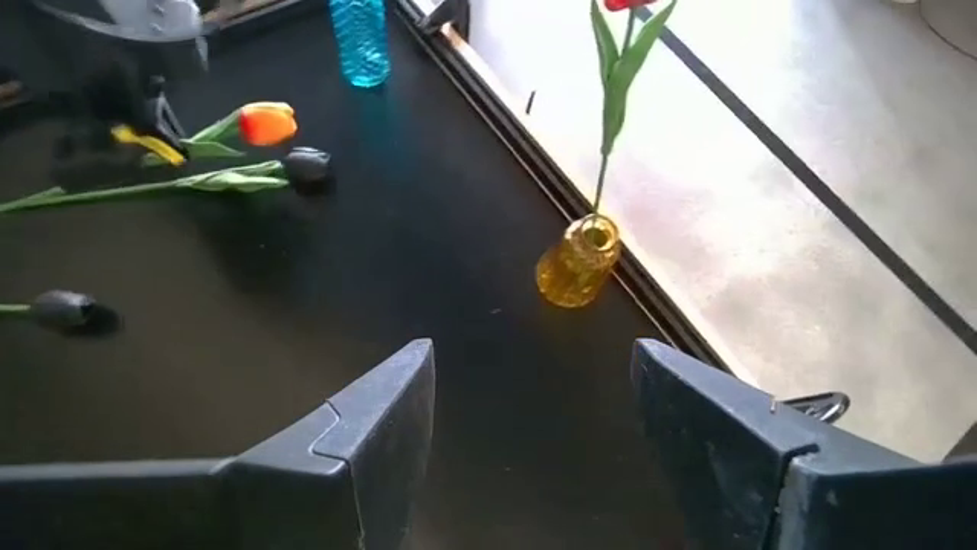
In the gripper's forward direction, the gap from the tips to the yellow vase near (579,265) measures 12.4 in.
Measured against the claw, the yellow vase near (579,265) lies right.
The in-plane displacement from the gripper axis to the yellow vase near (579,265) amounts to 2.3 in to the right and 3.5 in down.
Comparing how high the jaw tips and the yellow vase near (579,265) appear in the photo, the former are lower.
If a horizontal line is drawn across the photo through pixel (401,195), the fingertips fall below it.
